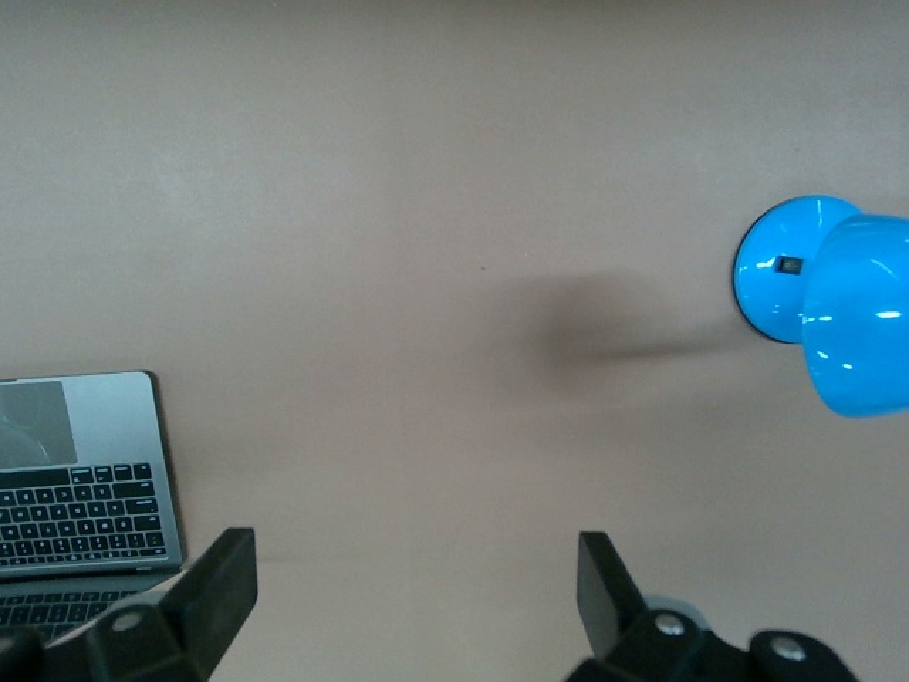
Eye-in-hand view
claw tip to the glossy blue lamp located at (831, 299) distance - 26.1 centimetres
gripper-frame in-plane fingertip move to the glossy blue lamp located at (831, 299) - 21.3 centimetres to the right / 6.8 centimetres up
